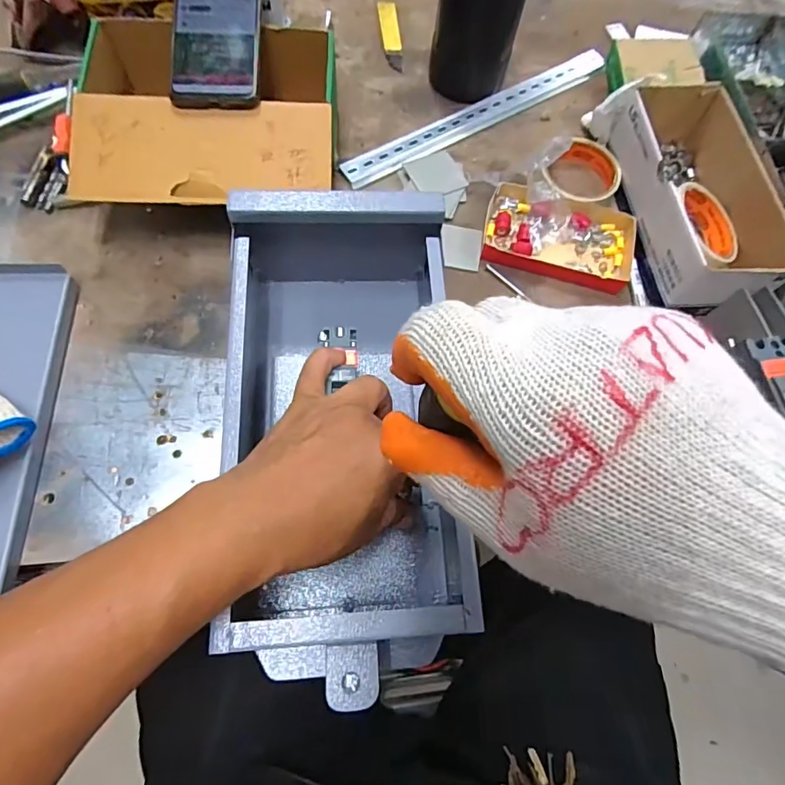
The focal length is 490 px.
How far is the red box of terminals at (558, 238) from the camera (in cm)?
50.3
